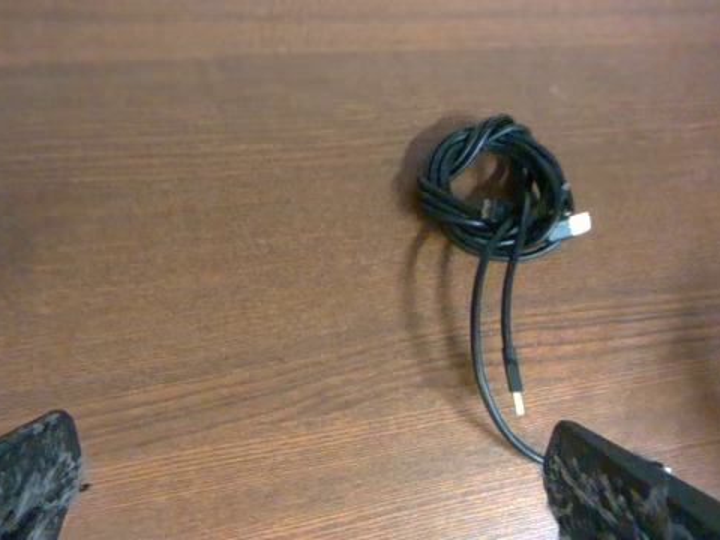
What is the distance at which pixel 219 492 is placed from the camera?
0.265 meters

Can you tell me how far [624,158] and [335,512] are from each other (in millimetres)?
361

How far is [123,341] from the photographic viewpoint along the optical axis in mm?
281

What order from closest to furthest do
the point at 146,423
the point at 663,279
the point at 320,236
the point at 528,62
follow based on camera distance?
the point at 146,423 < the point at 320,236 < the point at 663,279 < the point at 528,62

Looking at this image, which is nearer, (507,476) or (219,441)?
(219,441)

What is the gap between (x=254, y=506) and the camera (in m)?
0.267

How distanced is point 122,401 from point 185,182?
148 mm

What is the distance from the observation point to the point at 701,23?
512mm

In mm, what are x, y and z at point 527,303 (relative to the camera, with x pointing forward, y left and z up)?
(353, -117, -24)

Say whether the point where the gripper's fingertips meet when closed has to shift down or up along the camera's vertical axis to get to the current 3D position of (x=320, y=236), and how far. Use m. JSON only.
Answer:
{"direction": "up", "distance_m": 0.057}

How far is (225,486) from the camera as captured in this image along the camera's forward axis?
10.52 inches

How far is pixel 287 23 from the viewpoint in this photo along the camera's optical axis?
39.5cm

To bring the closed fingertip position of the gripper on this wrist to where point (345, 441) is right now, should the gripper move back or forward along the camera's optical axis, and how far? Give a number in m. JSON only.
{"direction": "forward", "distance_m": 0.196}

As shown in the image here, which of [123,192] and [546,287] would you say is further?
[546,287]

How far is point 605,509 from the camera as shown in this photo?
82mm

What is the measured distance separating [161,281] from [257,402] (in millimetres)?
97

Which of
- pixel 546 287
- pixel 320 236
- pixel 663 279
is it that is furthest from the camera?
pixel 663 279

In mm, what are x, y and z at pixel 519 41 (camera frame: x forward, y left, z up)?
(446, -142, 205)

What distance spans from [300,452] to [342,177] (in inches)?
7.46

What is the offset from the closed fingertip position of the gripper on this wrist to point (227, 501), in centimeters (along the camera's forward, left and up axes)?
(17.0, 6.6, -9.5)

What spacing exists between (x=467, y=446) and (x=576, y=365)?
100 mm

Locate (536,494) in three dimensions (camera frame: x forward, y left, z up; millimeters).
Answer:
(307, -108, -138)

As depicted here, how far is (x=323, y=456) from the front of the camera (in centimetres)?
28.5

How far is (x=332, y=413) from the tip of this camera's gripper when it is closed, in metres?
0.208

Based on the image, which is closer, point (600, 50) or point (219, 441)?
point (219, 441)

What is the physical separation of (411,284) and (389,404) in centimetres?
8.2

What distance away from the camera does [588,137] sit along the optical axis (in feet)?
1.387
